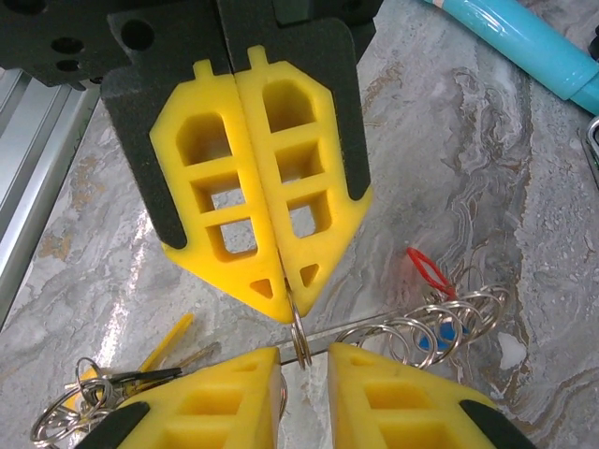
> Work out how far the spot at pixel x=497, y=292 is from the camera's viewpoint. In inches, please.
approx. 9.2 inches
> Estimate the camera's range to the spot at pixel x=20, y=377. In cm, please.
approx. 19.0 centimeters
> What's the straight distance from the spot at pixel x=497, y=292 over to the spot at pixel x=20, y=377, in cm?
approx. 27.9 centimeters
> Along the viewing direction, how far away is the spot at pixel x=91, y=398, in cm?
approx. 17.3 centimeters
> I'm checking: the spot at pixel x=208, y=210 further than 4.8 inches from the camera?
nope
